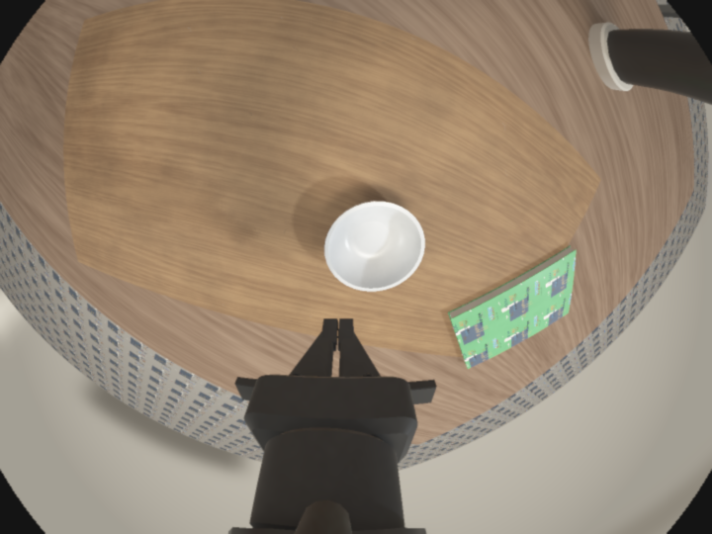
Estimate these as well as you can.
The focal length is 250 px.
The z-distance from the camera to the book @ x=514, y=309 is 29.0 centimetres.
The 3D distance between the bowl @ x=374, y=245 and the book @ x=514, y=309 comes to 21.5 centimetres.
The range from the camera to the bowl @ x=374, y=245 is 23.5 centimetres.
From the camera, the surface at x=575, y=219 is more distant than the surface at x=149, y=161 by 6.5 centimetres.
The distance separating the surface at x=550, y=69 and the surface at x=575, y=219 is roughly 18.4 centimetres.
In this photo, of the surface at x=240, y=34 and the surface at x=254, y=234, the more distant one is the surface at x=254, y=234.
